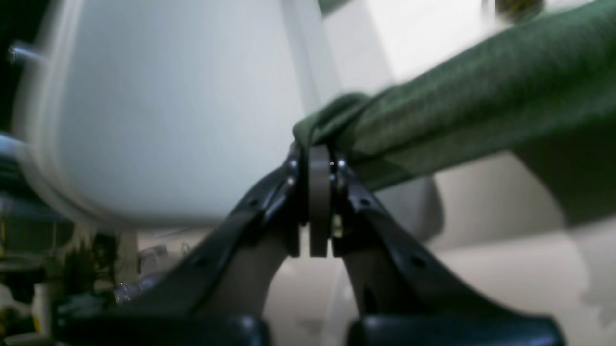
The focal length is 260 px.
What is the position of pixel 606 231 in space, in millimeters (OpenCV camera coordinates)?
(369, 70, 321)

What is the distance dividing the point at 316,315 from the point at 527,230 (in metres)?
0.394

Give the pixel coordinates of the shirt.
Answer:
(481, 86)

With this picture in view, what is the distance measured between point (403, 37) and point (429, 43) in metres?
0.059

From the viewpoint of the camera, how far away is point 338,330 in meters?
0.494

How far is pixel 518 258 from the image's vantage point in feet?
1.210

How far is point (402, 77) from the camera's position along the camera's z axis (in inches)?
20.31

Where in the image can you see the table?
(168, 106)

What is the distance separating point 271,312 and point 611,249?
583 mm

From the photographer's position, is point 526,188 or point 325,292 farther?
point 325,292

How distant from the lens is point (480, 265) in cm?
39.4

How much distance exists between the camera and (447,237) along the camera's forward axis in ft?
1.399

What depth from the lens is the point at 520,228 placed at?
14.67 inches

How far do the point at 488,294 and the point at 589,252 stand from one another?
13.4 cm

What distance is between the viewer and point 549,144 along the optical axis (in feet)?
1.213

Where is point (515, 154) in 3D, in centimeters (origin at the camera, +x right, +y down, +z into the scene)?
(30.5, -3.2, 39.1)

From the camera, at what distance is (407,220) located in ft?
1.532

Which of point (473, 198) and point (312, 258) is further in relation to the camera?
point (312, 258)
